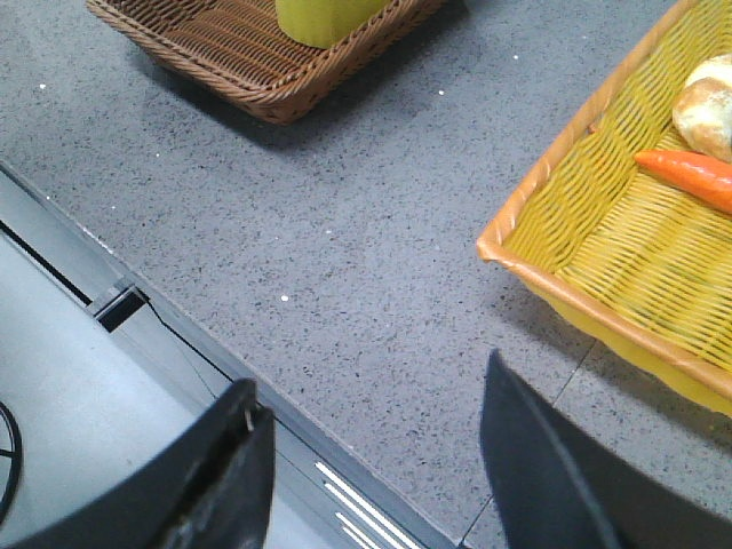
Prompt: Would the yellow basket at <626, 254> have to move left to line up with the gripper?
Response: Yes.

Prompt: to avoid bumping into the carrot at <698, 174>, should the gripper go left or right?
Response: Left.

Prompt: Does a 6 inches forward stroke of the gripper leave the fingertips short of the yellow basket at <626, 254>?
Response: Yes.

